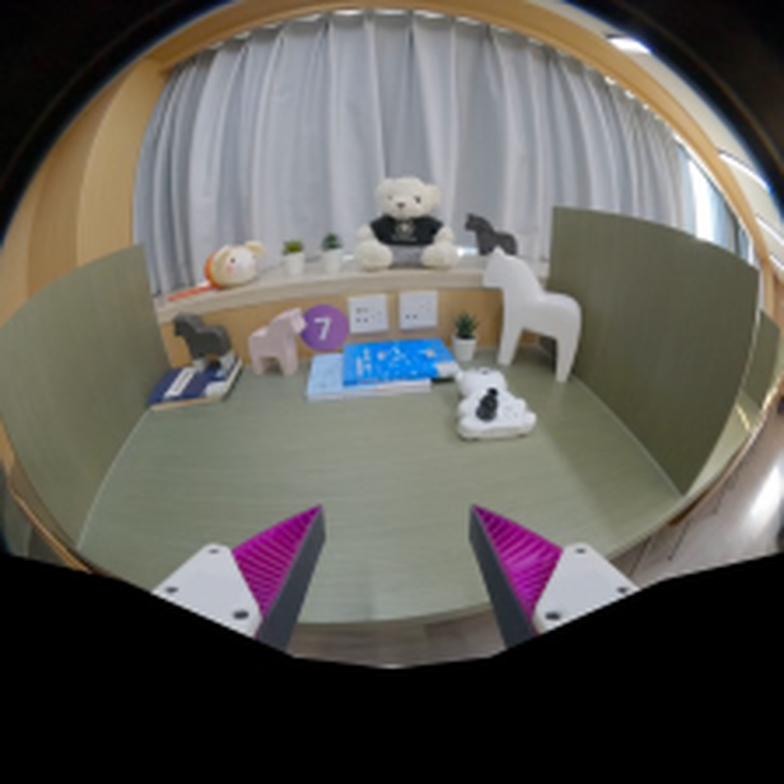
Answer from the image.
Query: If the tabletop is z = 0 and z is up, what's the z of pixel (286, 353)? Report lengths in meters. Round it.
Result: 0.06m
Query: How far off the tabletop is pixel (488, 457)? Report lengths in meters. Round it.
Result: 0.00m
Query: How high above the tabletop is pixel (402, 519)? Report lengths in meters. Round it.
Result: 0.00m
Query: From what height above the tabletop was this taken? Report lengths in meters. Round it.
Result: 0.32m
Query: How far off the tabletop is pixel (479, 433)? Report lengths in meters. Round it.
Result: 0.02m
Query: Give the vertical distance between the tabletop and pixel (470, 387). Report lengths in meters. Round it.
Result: 0.05m
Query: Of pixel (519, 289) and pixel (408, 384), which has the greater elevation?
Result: pixel (519, 289)
